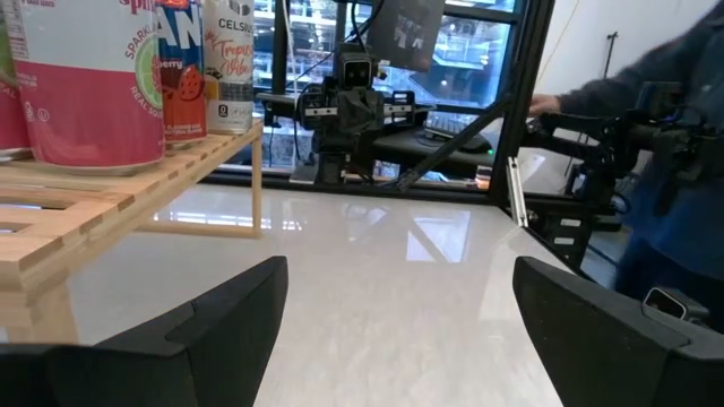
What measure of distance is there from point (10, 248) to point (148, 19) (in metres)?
0.14

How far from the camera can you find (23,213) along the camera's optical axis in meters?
0.15

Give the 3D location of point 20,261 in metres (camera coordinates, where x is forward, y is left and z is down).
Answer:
(0.122, 0.116, 0.018)

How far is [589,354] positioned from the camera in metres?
0.07

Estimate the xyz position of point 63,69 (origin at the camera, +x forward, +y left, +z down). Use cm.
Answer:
(18.1, 15.1, -6.9)

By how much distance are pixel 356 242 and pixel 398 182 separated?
0.26 m

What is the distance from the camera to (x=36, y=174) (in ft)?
0.65

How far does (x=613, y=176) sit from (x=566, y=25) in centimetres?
334.3

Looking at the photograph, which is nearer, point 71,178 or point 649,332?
point 649,332

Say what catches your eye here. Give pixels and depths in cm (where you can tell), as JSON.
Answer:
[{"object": "shelf", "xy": [135, 185], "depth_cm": 19.9}, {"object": "person", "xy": [692, 228]}]

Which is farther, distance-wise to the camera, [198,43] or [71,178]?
[198,43]

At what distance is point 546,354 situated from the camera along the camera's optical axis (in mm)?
89

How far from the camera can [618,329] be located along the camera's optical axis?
67mm

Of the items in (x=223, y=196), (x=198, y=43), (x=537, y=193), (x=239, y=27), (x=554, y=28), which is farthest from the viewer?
(x=554, y=28)

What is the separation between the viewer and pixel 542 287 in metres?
0.09

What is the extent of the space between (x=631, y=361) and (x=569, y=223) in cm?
86.4

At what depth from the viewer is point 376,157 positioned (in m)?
1.07

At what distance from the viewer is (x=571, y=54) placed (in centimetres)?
347.1
